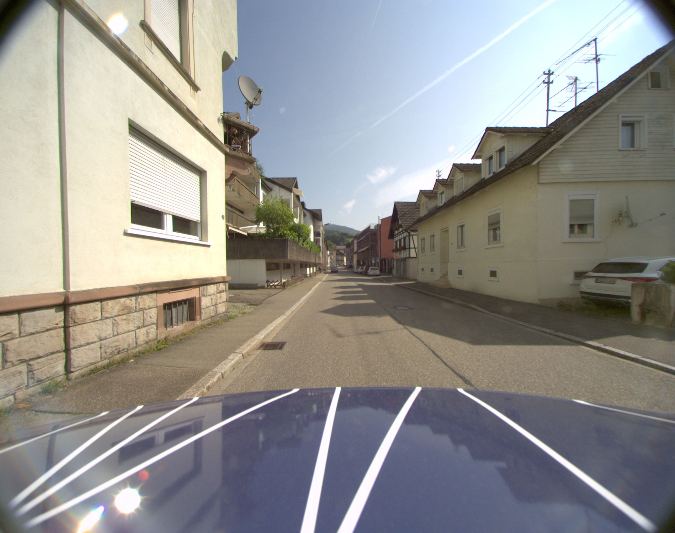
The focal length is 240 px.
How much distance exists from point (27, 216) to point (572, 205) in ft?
43.2

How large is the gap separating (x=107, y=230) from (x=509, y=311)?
1099cm

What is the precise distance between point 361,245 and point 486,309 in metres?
56.4

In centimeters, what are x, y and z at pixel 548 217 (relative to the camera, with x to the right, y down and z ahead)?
(746, -184, 842)

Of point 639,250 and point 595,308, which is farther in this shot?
point 639,250

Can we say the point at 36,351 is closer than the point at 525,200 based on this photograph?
Yes

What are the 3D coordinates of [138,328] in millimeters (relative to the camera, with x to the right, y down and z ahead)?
(-3188, 935, 3774)

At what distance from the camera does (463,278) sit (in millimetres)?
13513

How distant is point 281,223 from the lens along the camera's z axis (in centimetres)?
1626

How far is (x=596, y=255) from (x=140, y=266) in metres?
13.2

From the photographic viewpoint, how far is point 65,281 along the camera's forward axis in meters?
2.84

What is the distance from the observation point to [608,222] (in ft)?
27.6

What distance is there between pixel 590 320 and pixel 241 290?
15.9 m

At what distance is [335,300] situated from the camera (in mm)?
11697

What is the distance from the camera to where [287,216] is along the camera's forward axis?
1512 cm

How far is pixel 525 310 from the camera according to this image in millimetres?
8443

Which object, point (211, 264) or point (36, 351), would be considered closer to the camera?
point (36, 351)

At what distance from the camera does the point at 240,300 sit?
36.4ft

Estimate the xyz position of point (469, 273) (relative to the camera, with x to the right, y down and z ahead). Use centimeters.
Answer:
(714, 22, 1292)

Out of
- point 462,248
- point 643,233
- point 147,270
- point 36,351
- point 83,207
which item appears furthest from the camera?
point 462,248

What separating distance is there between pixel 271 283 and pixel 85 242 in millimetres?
12402

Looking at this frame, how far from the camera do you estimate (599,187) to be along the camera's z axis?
8.38m

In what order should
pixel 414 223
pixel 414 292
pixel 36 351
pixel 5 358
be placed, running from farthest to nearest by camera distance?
pixel 414 223 > pixel 414 292 > pixel 36 351 > pixel 5 358
